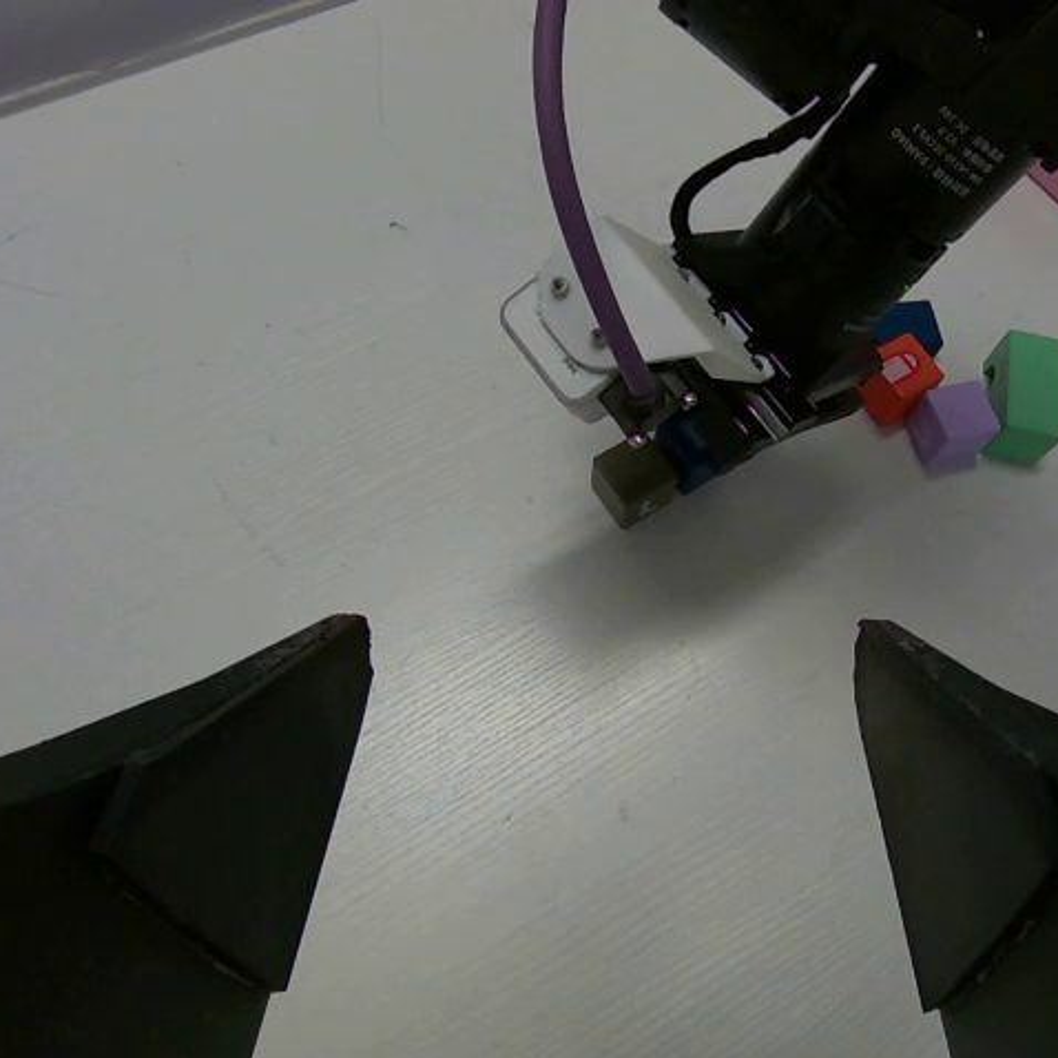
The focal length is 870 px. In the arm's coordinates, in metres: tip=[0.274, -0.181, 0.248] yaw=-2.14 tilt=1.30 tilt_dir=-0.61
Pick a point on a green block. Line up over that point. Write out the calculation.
Green block: pixel (1025, 364)
Spot straight below the gripper: (565, 806)
Error right in the image ≈ 0.223 m
Error up in the image ≈ 0.212 m
Image right, in the arm's axes = (cos(yaw), sin(yaw)) = (cos(-2.14), sin(-2.14)) = (-0.539, -0.842)
Image up, in the arm's axes = (-sin(yaw), cos(yaw)) = (0.842, -0.539)
Move = error right · image right + error up · image up = 0.223 · (-0.539, -0.842) + 0.212 · (0.842, -0.539) = (0.058, -0.302) m
Goal = tip + move = (0.274, -0.181) + (0.058, -0.302) = (0.332, -0.483) m
Distance to move = √(0.058² + (-0.302)²) = 0.308 m
Lined up already (within 0.02 m)? 0.308 ≥ 0.02, so no
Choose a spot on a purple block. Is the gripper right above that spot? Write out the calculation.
Purple block: pixel (952, 421)
Spot straight below the gripper: (565, 806)
Error right in the image ≈ 0.179 m
Error up in the image ≈ 0.176 m
Image right, in the arm's axes = (cos(yaw), sin(yaw)) = (cos(-2.14), sin(-2.14)) = (-0.539, -0.842)
Image up, in the arm's axes = (-sin(yaw), cos(yaw)) = (0.842, -0.539)
Move = error right · image right + error up · image up = 0.179 · (-0.539, -0.842) + 0.176 · (0.842, -0.539) = (0.052, -0.246) m
Goal = tip + move = (0.274, -0.181) + (0.052, -0.246) = (0.326, -0.427) m
Distance to move = √(0.052² + (-0.246)²) = 0.251 m
Lined up (within 0.02 m)? 0.251 ≥ 0.02, so no
